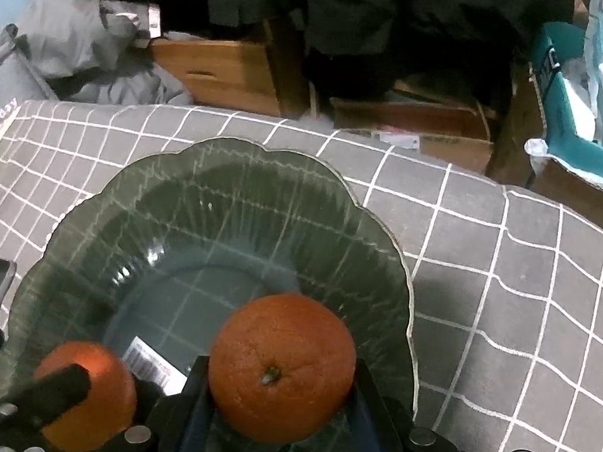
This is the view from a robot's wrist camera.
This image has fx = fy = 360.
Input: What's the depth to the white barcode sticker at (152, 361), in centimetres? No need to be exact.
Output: Depth: 21cm.
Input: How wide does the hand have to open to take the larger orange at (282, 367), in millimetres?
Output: I'd estimate 41mm.
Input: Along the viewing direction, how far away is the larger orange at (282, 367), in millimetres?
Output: The depth is 90mm.
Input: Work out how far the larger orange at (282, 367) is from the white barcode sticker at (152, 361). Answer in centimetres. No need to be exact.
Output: 14cm
